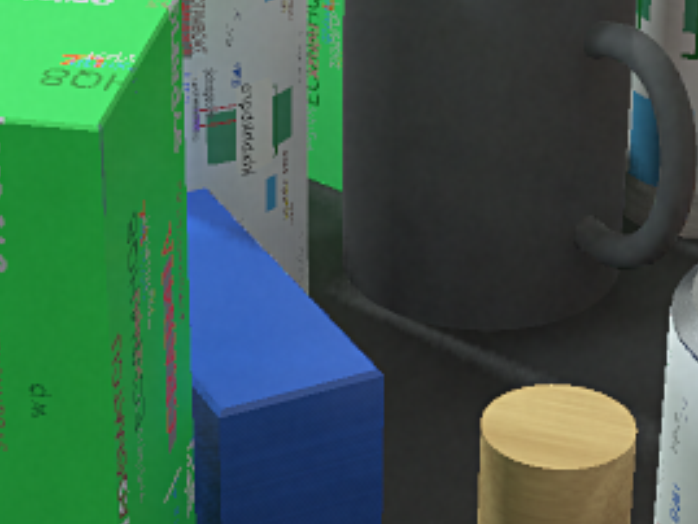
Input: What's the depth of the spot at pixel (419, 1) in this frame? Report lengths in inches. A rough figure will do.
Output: 28 inches
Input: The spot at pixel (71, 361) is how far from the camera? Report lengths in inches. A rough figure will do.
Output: 21 inches
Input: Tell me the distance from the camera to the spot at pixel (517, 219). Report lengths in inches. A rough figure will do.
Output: 29 inches
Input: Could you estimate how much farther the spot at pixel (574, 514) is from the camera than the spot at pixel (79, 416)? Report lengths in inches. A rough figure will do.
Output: 3 inches
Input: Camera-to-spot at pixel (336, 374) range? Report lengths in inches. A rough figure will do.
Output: 25 inches
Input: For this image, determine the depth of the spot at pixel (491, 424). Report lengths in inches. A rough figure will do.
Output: 25 inches
